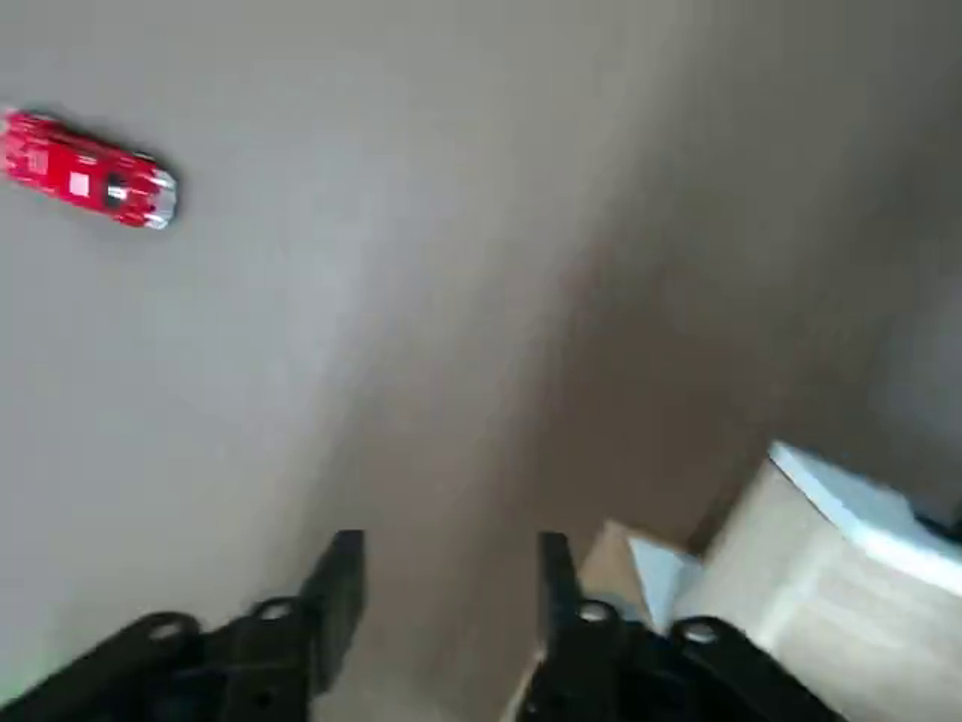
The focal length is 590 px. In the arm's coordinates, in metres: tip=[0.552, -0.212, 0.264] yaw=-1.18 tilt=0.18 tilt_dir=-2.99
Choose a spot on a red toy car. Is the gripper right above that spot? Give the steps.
Red toy car: at (111, 181)
Spot straight below the gripper: (494, 330)
Error right in the picture ≈ -0.239 m
Error up in the picture ≈ 0.102 m
Picture right, in the arm's axes = (cos(yaw), sin(yaw)) = (cos(-1.18), sin(-1.18)) = (0.381, -0.925)
Picture up, in the arm's axes = (-sin(yaw), cos(yaw)) = (0.925, 0.381)
Move = error right × picture right + error up × picture up = -0.239 × (0.381, -0.925) + 0.102 × (0.925, 0.381) = (0.003, 0.260) m
Target = tip + move = (0.552, -0.212) + (0.003, 0.260) = (0.555, 0.048) m
Length of the move = √(0.003² + 0.260²) = 0.260 m
Lined up (within 0.02 m)? 0.260 ≥ 0.02, so no
